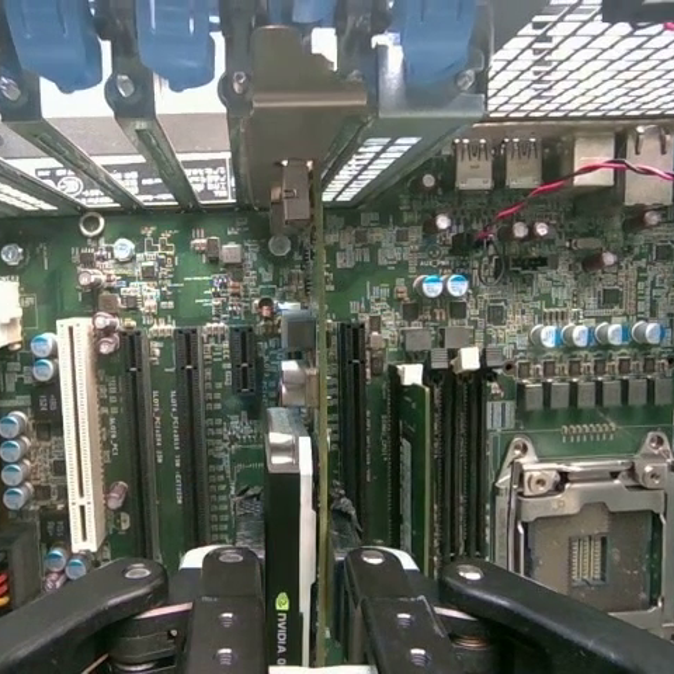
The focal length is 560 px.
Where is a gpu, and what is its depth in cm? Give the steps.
Location: (289, 485)
Edges: (264, 535), (316, 535)
Span in pixels = 316 - 264 = 52 px
Real span ≈ 1.2 cm
Depth = focal length · real span / span in pixels = 560 · 1.2 / 52 = 12.9 cm
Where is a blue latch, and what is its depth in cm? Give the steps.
Location: (68, 42)
Edges: (18, 51), (94, 32)
Span in pixels = √((94 - 18)² + (51 - 32)²) = 78 px
Real span ≈ 1.2 cm
Depth = focal length · real span / span in pixels = 560 · 1.2 / 78 = 8.6 cm
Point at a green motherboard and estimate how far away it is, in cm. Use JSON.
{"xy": [167, 260], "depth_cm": 20.9}
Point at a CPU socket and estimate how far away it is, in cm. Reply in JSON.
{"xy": [587, 527], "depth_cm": 22.0}
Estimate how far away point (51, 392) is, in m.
0.209
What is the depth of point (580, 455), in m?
0.219
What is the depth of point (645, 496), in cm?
21.8
